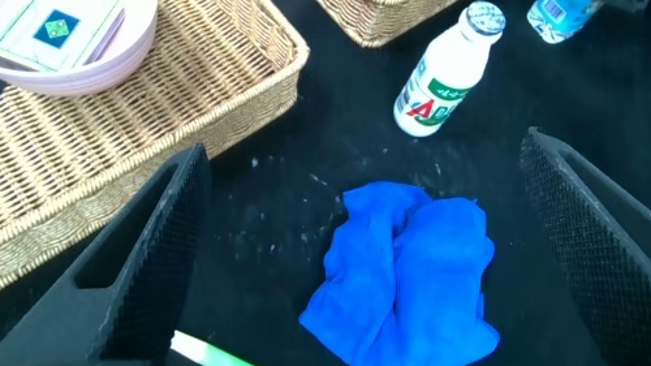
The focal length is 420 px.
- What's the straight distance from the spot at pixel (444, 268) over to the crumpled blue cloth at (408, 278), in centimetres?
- ~2.9 cm
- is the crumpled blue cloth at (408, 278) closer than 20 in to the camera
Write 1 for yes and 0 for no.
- 1
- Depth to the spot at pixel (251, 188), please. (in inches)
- The spot at pixel (251, 188) sits about 14.6 in away.
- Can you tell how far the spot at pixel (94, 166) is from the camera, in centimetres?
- Its depth is about 34.5 cm.
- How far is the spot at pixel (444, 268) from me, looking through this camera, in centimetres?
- 31.9 cm from the camera.
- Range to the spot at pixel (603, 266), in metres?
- 0.090 m.
